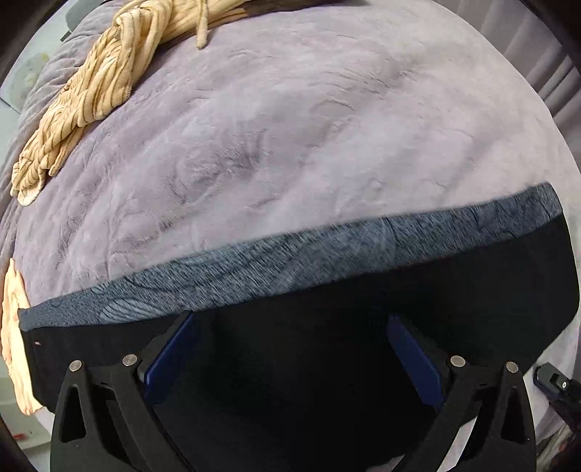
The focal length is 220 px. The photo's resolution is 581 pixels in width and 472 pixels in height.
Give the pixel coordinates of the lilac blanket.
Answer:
(291, 138)

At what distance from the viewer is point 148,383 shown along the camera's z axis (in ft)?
0.173
